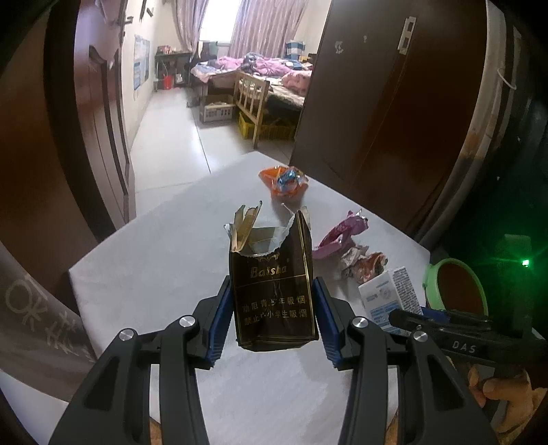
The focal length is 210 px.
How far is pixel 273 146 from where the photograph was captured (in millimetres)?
1601

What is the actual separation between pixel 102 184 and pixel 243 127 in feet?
4.74

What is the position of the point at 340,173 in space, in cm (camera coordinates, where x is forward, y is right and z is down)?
(88.0, 30.4, -25.1)

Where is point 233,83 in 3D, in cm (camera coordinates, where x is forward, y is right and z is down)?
(173.0, -40.0, -148.6)

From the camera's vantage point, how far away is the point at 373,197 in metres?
0.59

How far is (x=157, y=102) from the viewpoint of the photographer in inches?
90.21

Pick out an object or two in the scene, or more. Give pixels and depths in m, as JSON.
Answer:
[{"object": "torn dark-brown cigarette pack", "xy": [272, 288], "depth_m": 0.108}, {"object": "carton", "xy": [390, 298], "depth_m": 0.182}, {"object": "orange snack wrapper", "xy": [284, 181], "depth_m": 0.403}, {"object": "white table", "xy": [144, 274], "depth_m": 0.270}, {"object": "dark cabinet", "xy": [383, 103], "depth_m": 0.457}, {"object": "purple wrapper", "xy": [337, 236], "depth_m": 0.346}]

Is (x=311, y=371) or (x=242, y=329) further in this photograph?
(x=311, y=371)

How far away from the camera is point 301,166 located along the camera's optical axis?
116.5cm

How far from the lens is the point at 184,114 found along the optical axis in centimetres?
195.7

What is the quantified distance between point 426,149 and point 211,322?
549 mm

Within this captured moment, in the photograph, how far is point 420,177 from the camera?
418mm

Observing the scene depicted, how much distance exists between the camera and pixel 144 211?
3.123ft

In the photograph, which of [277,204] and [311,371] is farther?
[277,204]

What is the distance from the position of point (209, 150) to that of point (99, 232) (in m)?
1.20

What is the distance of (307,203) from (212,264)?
0.800ft

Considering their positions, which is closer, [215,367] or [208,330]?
[208,330]

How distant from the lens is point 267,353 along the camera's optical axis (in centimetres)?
23.4
